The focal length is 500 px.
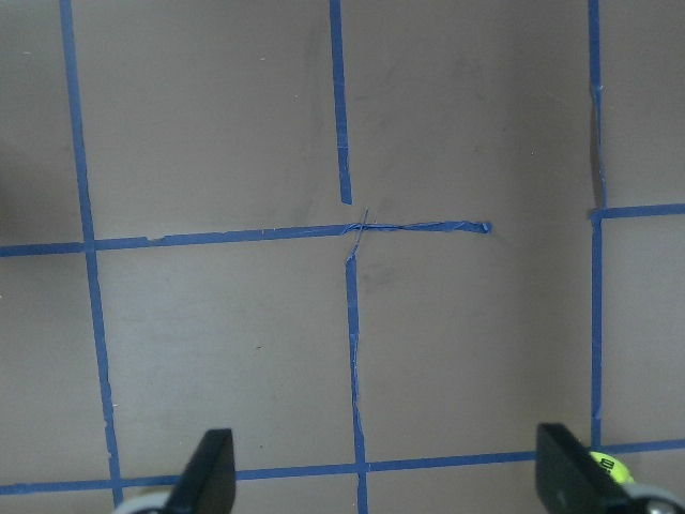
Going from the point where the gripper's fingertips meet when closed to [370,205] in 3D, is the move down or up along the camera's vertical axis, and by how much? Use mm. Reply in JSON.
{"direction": "up", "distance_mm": 107}

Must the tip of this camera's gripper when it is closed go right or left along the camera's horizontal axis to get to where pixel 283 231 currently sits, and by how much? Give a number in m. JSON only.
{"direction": "left", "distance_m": 0.071}

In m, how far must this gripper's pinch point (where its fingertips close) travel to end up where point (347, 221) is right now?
0.33

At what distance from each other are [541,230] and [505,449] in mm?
224

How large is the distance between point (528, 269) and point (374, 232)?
0.15 metres

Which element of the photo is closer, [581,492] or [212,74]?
[581,492]

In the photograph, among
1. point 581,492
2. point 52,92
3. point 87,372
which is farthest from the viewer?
point 87,372

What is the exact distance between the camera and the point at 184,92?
45.9 cm

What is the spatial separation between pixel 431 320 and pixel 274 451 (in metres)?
0.21

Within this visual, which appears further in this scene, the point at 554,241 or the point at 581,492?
the point at 554,241

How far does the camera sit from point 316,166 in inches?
18.48

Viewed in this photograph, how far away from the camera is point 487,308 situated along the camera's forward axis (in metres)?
0.49

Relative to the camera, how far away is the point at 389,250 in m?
0.48

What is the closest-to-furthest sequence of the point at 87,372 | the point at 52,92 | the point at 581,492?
the point at 581,492 → the point at 52,92 → the point at 87,372

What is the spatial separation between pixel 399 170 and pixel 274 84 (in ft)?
0.46

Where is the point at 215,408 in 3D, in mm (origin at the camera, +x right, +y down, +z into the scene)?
(-128, 151, 495)

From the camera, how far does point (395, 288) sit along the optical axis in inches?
19.06

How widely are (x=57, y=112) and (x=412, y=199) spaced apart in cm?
34.0

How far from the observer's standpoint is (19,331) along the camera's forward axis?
48.4cm

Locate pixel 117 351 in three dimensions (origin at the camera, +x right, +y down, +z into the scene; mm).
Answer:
(-223, 93, 487)

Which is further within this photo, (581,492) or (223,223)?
(223,223)

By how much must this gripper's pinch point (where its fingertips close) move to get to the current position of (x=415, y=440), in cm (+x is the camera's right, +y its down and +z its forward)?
(6.0, 12.8, 34.2)

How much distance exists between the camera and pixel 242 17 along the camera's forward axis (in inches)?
17.82

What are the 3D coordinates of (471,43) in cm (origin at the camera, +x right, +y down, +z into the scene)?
(11.7, -19.7, 45.9)

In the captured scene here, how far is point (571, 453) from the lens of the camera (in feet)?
0.41

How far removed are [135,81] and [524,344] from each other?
0.45m

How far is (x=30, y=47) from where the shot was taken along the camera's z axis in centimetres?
45.1
